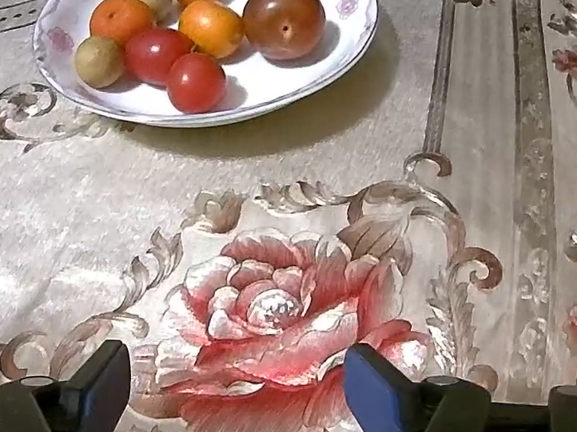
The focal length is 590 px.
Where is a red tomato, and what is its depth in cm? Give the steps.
Pixel: (153, 50)
Edge pixels: (136, 76), (171, 29)
Span in pixels = √((171 - 136)² + (76 - 29)²) = 59 px
Actual span ≈ 2.9 cm
Distance from the camera = focal length · actual span / span in pixels = 590 · 2.9 / 59 = 29.0 cm
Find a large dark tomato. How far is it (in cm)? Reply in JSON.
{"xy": [282, 17], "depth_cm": 27.3}
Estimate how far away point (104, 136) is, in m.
0.286
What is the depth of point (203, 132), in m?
0.282
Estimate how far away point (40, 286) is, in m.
0.234
